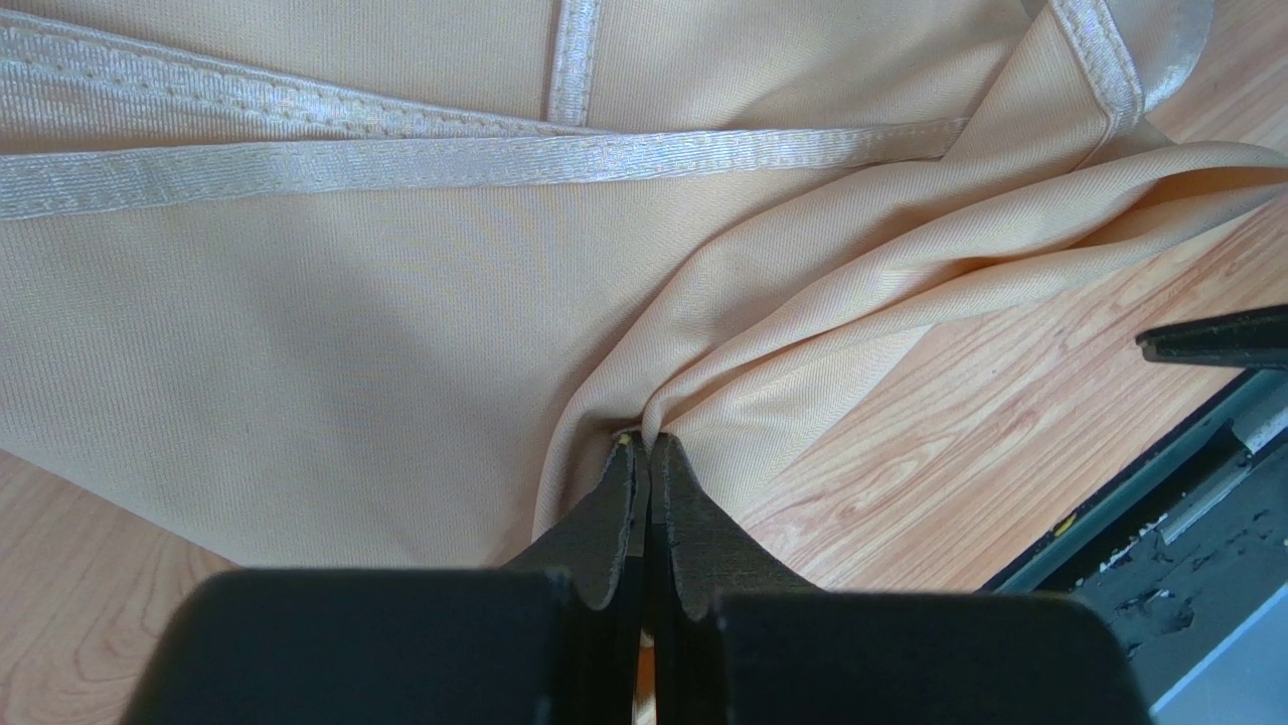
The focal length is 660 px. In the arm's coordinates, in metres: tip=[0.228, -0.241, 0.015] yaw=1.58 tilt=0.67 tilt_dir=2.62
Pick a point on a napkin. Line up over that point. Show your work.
Napkin: at (377, 302)
Spot straight below the gripper: (634, 435)
Error right in the picture ~ -0.054 m
Error up in the picture ~ 0.036 m
Picture right, in the arm's axes = (cos(yaw), sin(yaw)) = (cos(1.58), sin(1.58)) = (-0.009, 1.000)
Picture up, in the arm's axes = (-sin(yaw), cos(yaw)) = (-1.000, -0.009)
Move = error right * picture right + error up * picture up = -0.054 * (-0.009, 1.000) + 0.036 * (-1.000, -0.009) = (-0.036, -0.054) m
Target = tip + move = (0.228, -0.241) + (-0.036, -0.054) = (0.192, -0.295) m
Length of the move = sqrt((-0.036)**2 + (-0.054)**2) = 0.065 m
Lined up already (within 0.02 m)? 0.065 >= 0.02, so no
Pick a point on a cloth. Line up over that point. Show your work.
Cloth: at (655, 403)
Spot straight below the gripper: (634, 435)
Error right in the picture ~ 0.000 m
Error up in the picture ~ 0.013 m
Picture right, in the arm's axes = (cos(yaw), sin(yaw)) = (cos(1.58), sin(1.58)) = (-0.009, 1.000)
Picture up, in the arm's axes = (-sin(yaw), cos(yaw)) = (-1.000, -0.009)
Move = error right * picture right + error up * picture up = 0.000 * (-0.009, 1.000) + 0.013 * (-1.000, -0.009) = (-0.013, 0.000) m
Target = tip + move = (0.228, -0.241) + (-0.013, 0.000) = (0.215, -0.241) m
Length of the move = sqrt((-0.013)**2 + 0.000**2) = 0.013 m
Lined up already (within 0.02 m)? 0.013 < 0.02, so yes
